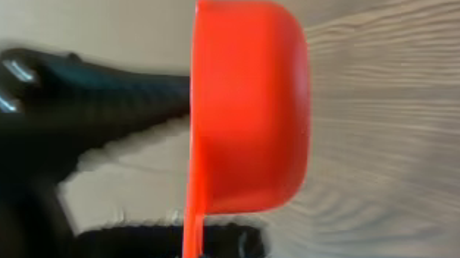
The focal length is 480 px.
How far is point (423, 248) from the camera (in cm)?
31.2
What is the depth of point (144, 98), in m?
0.13
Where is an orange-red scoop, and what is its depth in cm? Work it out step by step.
Location: (250, 87)
Endpoints: (192, 143), (308, 148)
Size in the image = √((308 - 192)² + (148 - 143)²) = 116 px
Real size ≈ 2.5 cm
Depth = focal length × real size / size in the image = 480 × 2.5 / 116 = 10.3 cm
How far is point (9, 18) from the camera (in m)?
0.78
